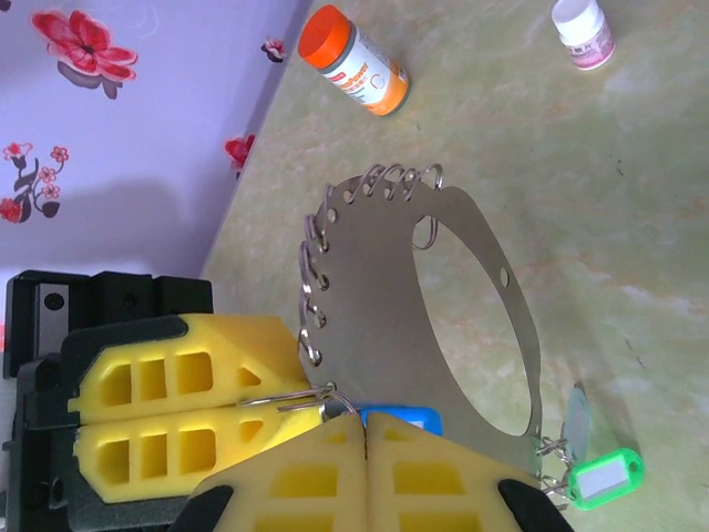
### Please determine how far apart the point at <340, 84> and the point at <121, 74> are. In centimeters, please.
36.8 centimeters.

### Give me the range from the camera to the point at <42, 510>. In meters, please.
0.119 meters.

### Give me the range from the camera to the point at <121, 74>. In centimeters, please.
58.8 centimeters.

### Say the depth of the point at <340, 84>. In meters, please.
0.410 meters.

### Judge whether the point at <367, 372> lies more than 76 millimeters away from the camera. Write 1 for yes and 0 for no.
1

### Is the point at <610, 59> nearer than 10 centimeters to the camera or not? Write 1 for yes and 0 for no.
0

